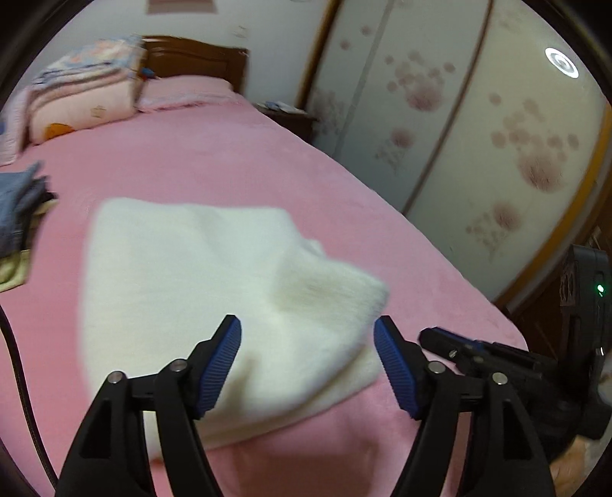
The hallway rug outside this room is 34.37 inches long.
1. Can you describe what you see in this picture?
A white, fuzzy cloth with one side folded over lies on a pink-covered bed in a bedroom, with black and blue gripper fingers in the foreground and flower-patterned wardrobe doors on the right.
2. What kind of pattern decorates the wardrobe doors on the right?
Floral
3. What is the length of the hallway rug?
The hallway rug is 34.37 inches long.
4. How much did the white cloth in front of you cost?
Can't tell from the photo.
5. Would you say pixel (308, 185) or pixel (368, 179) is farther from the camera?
pixel (368, 179)
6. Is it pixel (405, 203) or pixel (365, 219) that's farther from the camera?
pixel (405, 203)
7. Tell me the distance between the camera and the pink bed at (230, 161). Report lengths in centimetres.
55.3 centimetres
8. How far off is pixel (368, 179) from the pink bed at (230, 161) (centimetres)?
108.6 centimetres
